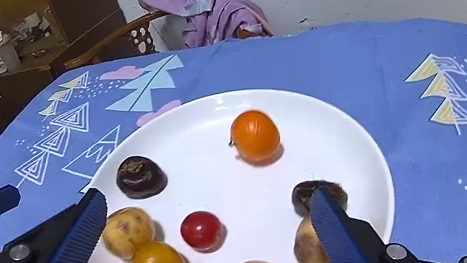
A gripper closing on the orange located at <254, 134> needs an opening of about thirty-nine millimetres.
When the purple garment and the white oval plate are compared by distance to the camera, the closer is the white oval plate.
